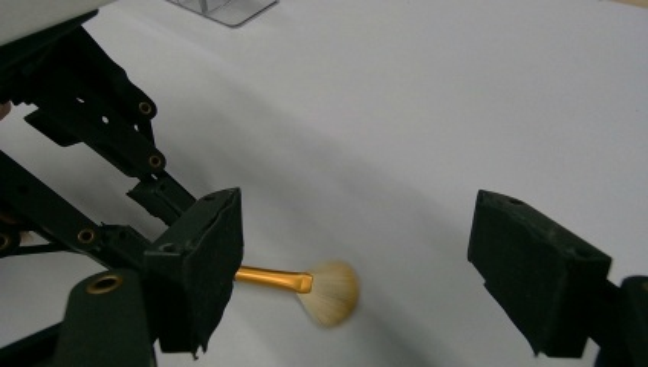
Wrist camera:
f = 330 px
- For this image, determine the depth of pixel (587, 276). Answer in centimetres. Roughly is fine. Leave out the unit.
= 6
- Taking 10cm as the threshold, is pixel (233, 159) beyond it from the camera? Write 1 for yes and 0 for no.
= 1
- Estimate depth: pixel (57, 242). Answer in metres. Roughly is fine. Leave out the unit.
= 0.11
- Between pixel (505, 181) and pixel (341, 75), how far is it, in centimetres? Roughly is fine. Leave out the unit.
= 13
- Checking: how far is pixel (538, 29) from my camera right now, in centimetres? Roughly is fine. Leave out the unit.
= 25
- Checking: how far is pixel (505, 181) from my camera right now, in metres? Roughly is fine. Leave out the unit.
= 0.17
